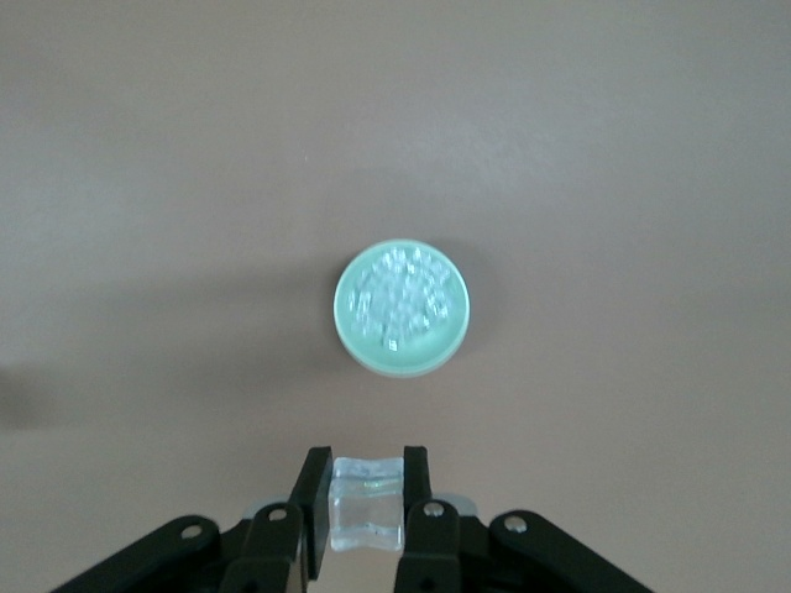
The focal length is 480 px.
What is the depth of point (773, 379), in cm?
52.8
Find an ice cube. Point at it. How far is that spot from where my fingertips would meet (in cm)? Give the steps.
Where the fingertips would meet: pixel (366, 472), depth ≈ 16.4 cm
Ice cube: pixel (365, 504), depth ≈ 14.3 cm
Ahead = object depth - fingertip depth = 14.3 - 16.4 = -2.1 cm
Right of the fingertips ≈ 0.1 cm
Down from the fingertips ≈ 0.2 cm
Straight-line distance = √(ahead² + right² + down²) = √((-2.1)² + 0.1² + 0.2²) = 2.1 cm
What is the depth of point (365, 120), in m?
0.49
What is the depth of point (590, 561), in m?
0.10
